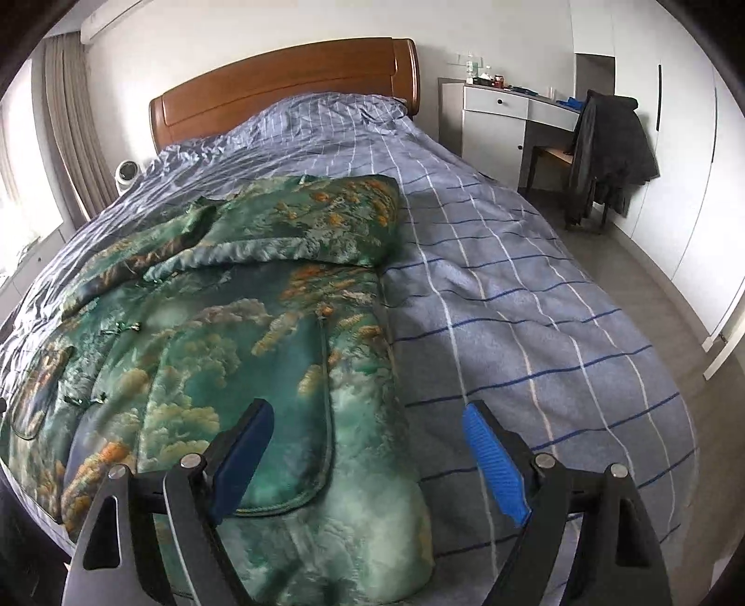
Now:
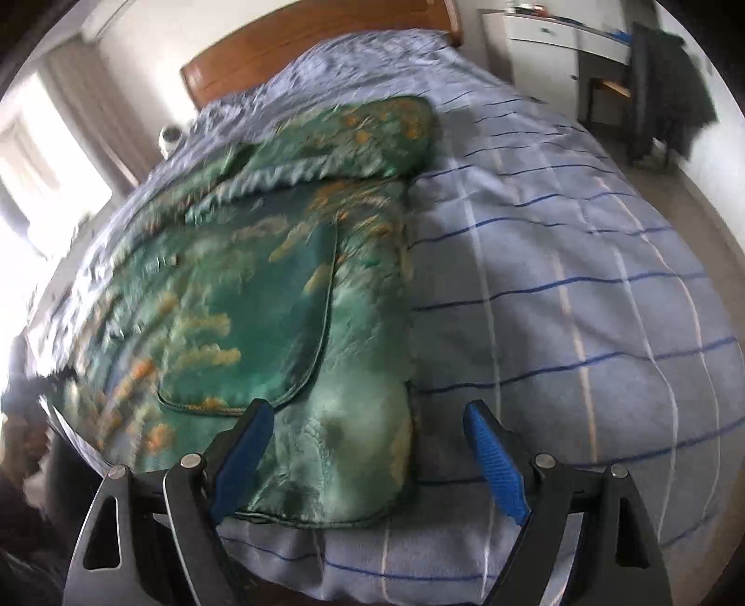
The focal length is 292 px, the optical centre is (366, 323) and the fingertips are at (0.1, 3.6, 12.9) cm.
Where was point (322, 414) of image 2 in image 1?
[345, 515]
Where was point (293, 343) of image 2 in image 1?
[299, 447]
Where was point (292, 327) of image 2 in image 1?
[294, 430]
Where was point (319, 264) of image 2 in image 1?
[311, 363]
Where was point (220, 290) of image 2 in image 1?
[201, 380]
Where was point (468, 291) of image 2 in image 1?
[448, 388]
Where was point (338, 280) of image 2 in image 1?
[334, 382]
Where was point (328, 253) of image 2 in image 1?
[318, 351]
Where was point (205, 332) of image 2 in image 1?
[189, 424]
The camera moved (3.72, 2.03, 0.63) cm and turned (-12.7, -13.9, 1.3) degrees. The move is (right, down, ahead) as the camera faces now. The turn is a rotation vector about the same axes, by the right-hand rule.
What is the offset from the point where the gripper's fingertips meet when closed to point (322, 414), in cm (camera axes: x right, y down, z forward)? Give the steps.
Same point in image 1: (345, 515)
Lens distortion: significant, but it mostly cancels in the depth
Corrected for the turn = (345, 515) rotated by (12.7, 13.9, -1.3) degrees = (418, 434)
Parallax in x = 418 - 322 = 96 px
Pixels from centre = 418 - 366 = 52 px
Depth = (focal length * move right - pixels from centre * move ahead) / parallax = (292 * 3.72 - 52 * 0.63) / 96 = (1086.24 - 32.76) / 96 = 1053.48 / 96 = 11.0 cm
Right of the camera ≈ -1.7 cm
Down from the camera ≈ 3.6 cm
From the fingertips = (right, down, depth) - fingertips = (-1.7, 3.6, 11.0) - (0.1, 3.6, 12.9) = (-1.8, 0.0, -1.9) cm
Between the fingers? yes
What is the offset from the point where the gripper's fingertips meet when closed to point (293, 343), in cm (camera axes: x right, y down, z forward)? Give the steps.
Same point in image 1: (299, 447)
Lens distortion: small
Corrected for the turn = (299, 447) rotated by (12.7, 13.9, -1.3) degrees = (375, 375)
Parallax in x = 375 - 293 = 82 px
Pixels from centre = 375 - 366 = 9 px
Depth = (focal length * move right - pixels from centre * move ahead) / parallax = (292 * 3.72 - 9 * 0.63) / 82 = (1086.24 - 5.67) / 82 = 1080.57 / 82 = 13.2 cm
Right of the camera = (x - centre x) * depth / focal length = (293 - 366) * 13.2 / 292 = -3.3 cm
Down from the camera = (y - centre y) * depth / focal length = (343 - 323) * 13.2 / 292 = 0.9 cm
From the fingertips = (right, down, depth) - fingertips = (-3.3, 0.9, 13.2) - (0.1, 3.6, 12.9) = (-3.4, -2.7, 0.3) cm
Between the fingers? no
